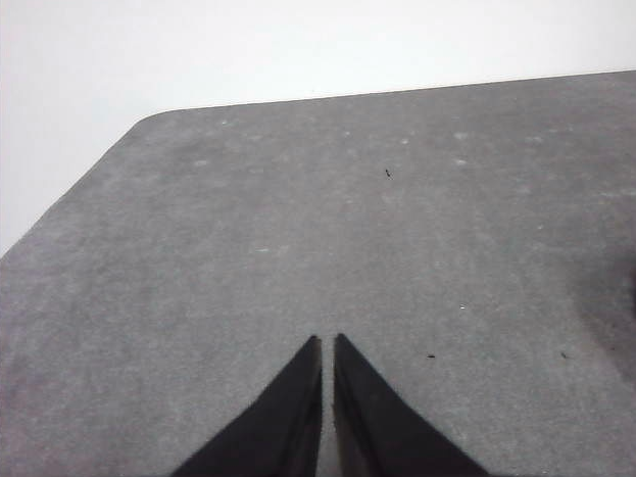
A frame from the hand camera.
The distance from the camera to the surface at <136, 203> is 47 centimetres.
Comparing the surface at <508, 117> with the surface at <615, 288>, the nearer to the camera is the surface at <615, 288>.
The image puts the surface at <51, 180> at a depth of 77 centimetres.
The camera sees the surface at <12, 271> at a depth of 39 centimetres.
